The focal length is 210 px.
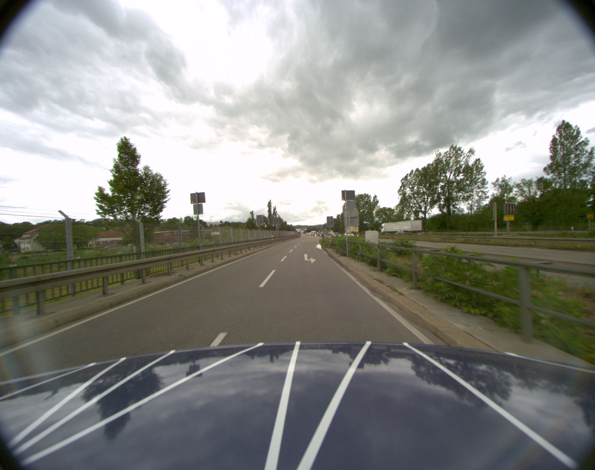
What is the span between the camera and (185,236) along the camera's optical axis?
11.1 m

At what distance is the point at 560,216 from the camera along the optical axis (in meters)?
34.7

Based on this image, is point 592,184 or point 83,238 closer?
point 83,238

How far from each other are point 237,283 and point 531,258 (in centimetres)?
1546

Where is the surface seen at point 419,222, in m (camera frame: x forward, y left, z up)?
(45.89, -26.59, 3.21)

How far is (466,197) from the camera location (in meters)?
50.5

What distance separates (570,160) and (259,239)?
4873 centimetres

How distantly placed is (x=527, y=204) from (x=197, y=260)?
57272 mm

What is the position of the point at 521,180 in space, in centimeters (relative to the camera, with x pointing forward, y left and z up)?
(4078, -4349, 1099)

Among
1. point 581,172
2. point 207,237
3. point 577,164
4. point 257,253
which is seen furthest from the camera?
point 577,164

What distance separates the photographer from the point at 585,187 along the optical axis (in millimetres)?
33500

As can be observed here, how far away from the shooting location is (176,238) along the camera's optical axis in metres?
10.2

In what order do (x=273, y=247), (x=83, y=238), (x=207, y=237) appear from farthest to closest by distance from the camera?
(x=273, y=247) > (x=207, y=237) > (x=83, y=238)

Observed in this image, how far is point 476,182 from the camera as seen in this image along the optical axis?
48.7m

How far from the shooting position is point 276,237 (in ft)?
123

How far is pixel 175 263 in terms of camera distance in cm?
843

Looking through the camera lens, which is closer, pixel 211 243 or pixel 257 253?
pixel 211 243

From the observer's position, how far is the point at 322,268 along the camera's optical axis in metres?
10.4

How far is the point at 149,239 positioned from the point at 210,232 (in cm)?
559

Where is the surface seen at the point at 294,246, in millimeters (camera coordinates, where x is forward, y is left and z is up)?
(27276, 595, -1209)

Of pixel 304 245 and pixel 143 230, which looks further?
pixel 304 245

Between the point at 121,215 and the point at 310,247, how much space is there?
18.9 meters

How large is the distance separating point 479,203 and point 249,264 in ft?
193
